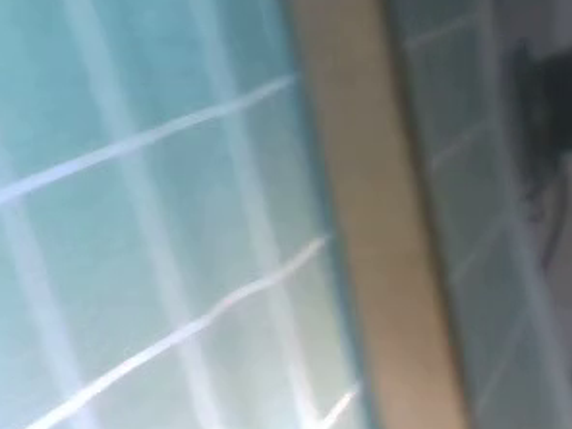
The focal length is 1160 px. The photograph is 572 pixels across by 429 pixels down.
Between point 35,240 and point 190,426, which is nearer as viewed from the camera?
point 35,240

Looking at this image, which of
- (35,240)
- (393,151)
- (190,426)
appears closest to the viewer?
(35,240)

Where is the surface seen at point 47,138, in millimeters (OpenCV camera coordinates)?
(-53, -17, 263)

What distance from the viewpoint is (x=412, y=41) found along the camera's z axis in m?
0.324

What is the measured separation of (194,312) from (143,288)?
0.019 m

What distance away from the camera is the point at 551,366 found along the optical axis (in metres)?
0.322

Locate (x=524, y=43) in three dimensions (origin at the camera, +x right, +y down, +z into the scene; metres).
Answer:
(0.062, -0.045, 0.305)

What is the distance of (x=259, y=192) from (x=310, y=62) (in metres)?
0.045

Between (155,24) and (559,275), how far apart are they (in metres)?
0.126

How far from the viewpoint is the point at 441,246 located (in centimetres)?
33.3

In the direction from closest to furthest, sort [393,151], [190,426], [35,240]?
[35,240] → [190,426] → [393,151]

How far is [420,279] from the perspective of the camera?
0.340 m

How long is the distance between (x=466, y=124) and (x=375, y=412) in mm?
99

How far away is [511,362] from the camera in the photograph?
1.077 feet

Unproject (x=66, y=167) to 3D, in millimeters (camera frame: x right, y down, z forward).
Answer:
(-49, -11, 267)

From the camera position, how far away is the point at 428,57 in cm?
32.3

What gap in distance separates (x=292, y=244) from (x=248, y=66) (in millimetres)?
52

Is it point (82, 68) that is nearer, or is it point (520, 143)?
point (82, 68)

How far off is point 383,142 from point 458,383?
0.074m

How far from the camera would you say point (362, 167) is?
34.3 centimetres

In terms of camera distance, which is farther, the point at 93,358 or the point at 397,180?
the point at 397,180

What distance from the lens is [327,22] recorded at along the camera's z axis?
338 millimetres

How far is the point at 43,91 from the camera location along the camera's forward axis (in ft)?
0.867
